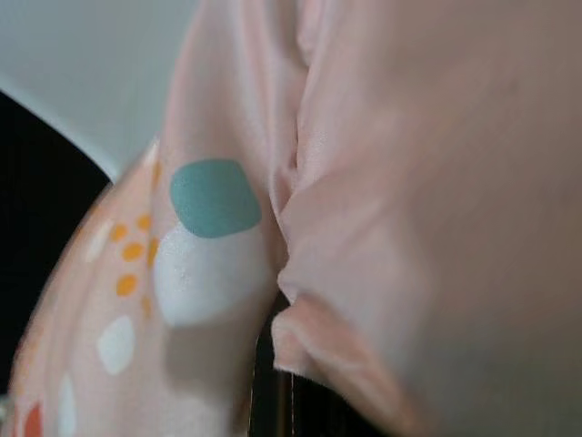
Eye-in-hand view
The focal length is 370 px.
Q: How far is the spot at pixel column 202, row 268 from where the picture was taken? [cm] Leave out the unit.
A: 8.6
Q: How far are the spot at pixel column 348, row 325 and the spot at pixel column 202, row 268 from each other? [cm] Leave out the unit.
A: 3.7
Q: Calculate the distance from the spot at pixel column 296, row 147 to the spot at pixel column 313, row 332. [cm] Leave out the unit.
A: 4.5
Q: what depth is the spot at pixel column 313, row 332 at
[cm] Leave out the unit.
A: 6.6
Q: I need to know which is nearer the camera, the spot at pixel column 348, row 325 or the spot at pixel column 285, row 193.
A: spot at pixel column 348, row 325
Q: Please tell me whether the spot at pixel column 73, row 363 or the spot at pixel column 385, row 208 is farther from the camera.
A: spot at pixel column 73, row 363
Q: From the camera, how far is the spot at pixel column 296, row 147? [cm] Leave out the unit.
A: 9.1
